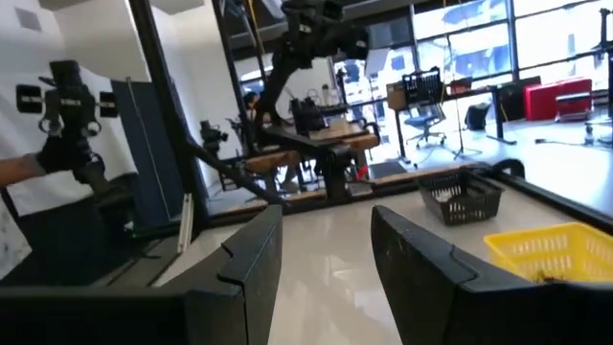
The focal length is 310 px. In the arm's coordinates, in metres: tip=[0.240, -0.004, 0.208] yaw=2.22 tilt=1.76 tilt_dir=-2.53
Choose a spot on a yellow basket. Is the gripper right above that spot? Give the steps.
Yellow basket: at (562, 252)
Spot straight below the gripper: below the image
Gap right in the image ≈ 0.274 m
Gap up in the image ≈ 0.247 m
Image right, in the arm's axes = (cos(yaw), sin(yaw)) = (cos(2.22), sin(2.22)) = (-0.605, 0.797)
Image up, in the arm's axes = (-sin(yaw), cos(yaw)) = (-0.797, -0.605)
Move = gap right * image right + gap up * image up = 0.274 * (-0.605, 0.797) + 0.247 * (-0.797, -0.605) = (-0.363, 0.069) m
New position = tip + move = (0.240, -0.004) + (-0.363, 0.069) = (-0.123, 0.065) m
Distance to move = sqrt((-0.363)^2 + 0.069^2) = 0.369 m
Lined up (within 0.02 m)? 0.369 >= 0.02, so no
